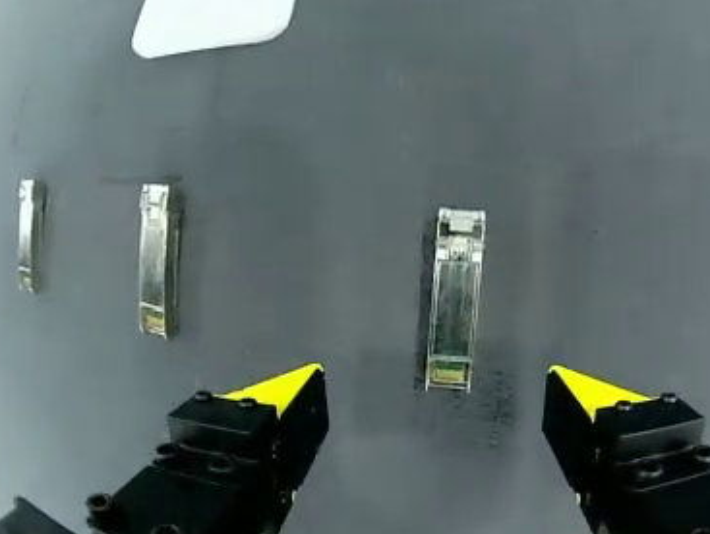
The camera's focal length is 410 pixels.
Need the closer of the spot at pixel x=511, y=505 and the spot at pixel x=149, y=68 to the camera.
The spot at pixel x=511, y=505.
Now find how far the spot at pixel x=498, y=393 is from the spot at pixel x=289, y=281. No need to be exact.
8 cm.
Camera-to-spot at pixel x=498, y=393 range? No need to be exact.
12 cm.
